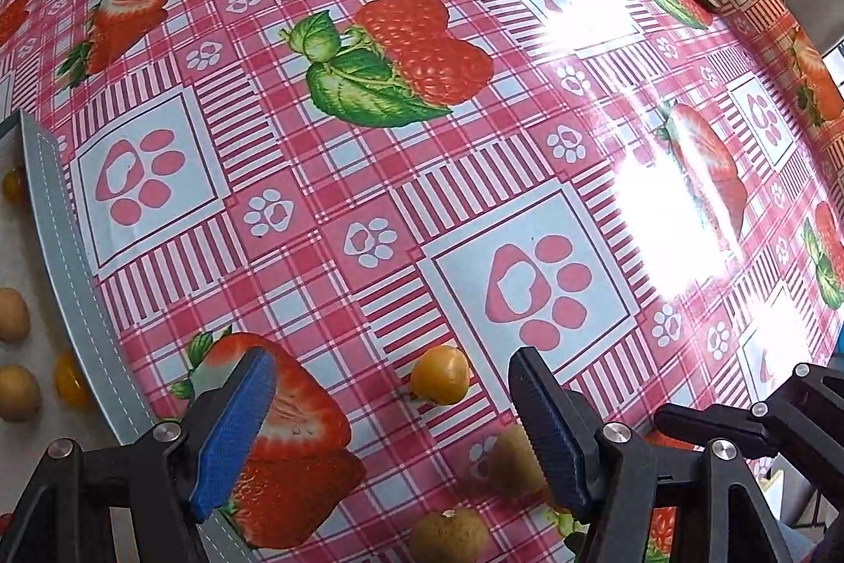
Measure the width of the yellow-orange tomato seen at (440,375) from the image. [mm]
Roughly 21 mm.
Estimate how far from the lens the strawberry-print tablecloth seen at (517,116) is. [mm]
The strawberry-print tablecloth seen at (517,116) sits about 163 mm away.
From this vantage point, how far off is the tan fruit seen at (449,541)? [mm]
Around 101 mm.
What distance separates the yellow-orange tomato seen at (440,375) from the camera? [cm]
The depth is 12.2 cm.
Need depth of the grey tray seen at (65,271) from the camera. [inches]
4.3 in or so.
